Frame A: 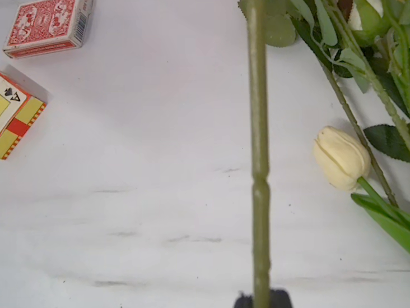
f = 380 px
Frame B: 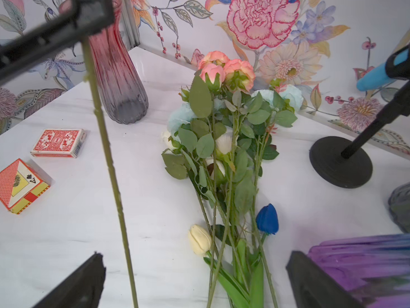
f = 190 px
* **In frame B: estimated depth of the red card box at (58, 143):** 409 mm
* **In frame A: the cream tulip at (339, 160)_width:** 41 mm
